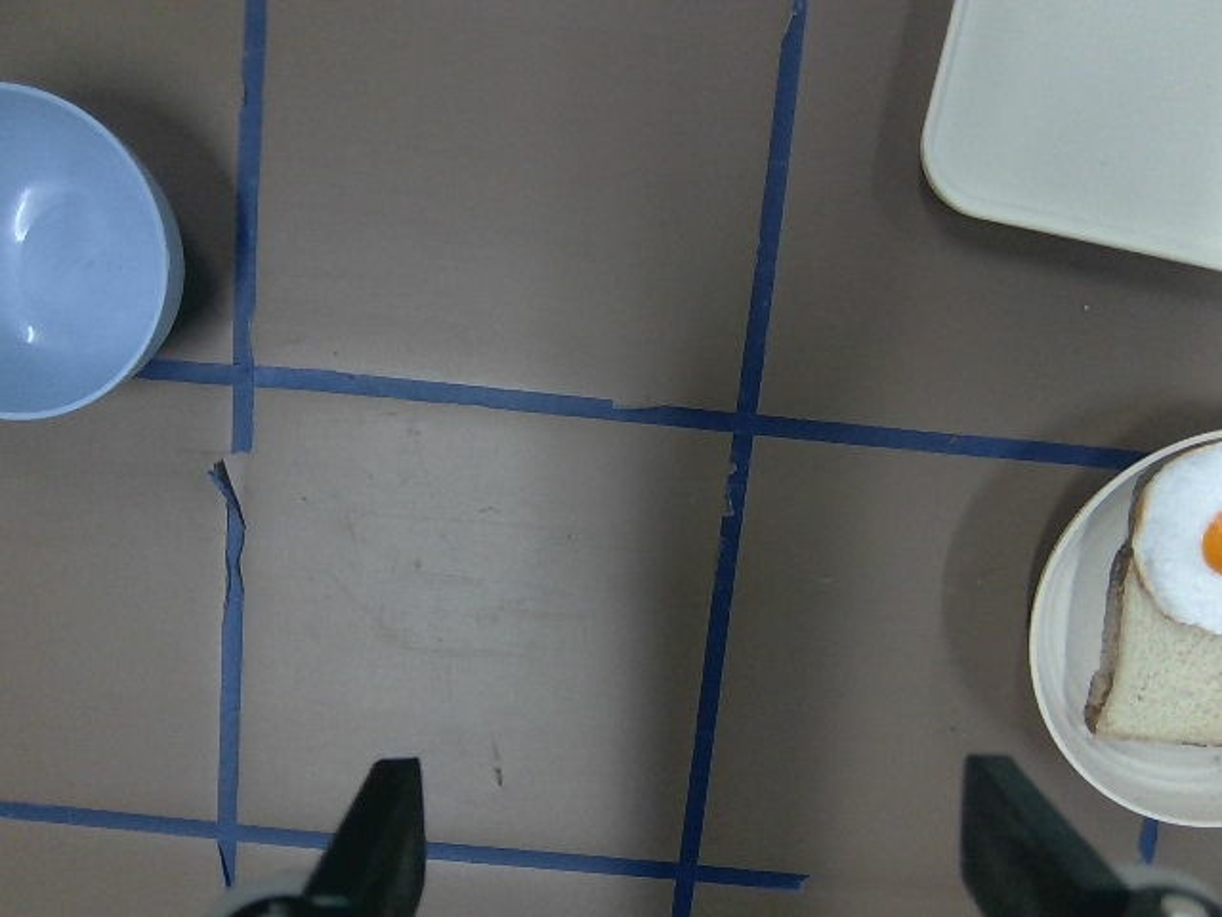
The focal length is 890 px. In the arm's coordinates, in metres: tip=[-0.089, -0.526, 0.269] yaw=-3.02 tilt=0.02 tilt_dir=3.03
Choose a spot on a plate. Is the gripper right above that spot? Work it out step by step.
Plate: at (1159, 782)
Where the gripper would land: (636, 514)
Gap right in the picture ≈ 0.261 m
Gap up in the picture ≈ -0.142 m
Picture right, in the arm's axes = (cos(yaw), sin(yaw)) = (cos(-3.02), sin(-3.02)) = (-0.993, -0.121)
Picture up, in the arm's axes = (-sin(yaw), cos(yaw)) = (0.121, -0.993)
Move = gap right × picture right + gap up × picture up = 0.261 × (-0.993, -0.121) + (-0.142) × (0.121, -0.993) = (-0.276, 0.109) m
New position = tip + move = (-0.089, -0.526) + (-0.276, 0.109) = (-0.365, -0.417) m
Distance to move = √((-0.276)² + 0.109²) = 0.297 m
Lined up (within 0.02 m)? 0.297 ≥ 0.02, so no
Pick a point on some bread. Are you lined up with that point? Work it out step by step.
Bread: at (1156, 686)
Where the gripper would land: (636, 514)
Gap right in the picture ≈ 0.251 m
Gap up in the picture ≈ -0.088 m
Picture right, in the arm's axes = (cos(yaw), sin(yaw)) = (cos(-3.02), sin(-3.02)) = (-0.993, -0.121)
Picture up, in the arm's axes = (-sin(yaw), cos(yaw)) = (0.121, -0.993)
Move = gap right × picture right + gap up × picture up = 0.251 × (-0.993, -0.121) + (-0.088) × (0.121, -0.993) = (-0.260, 0.057) m
New position = tip + move = (-0.089, -0.526) + (-0.260, 0.057) = (-0.349, -0.469) m
Distance to move = √((-0.260)² + 0.057²) = 0.266 m
Lined up (within 0.02 m)? 0.266 ≥ 0.02, so no
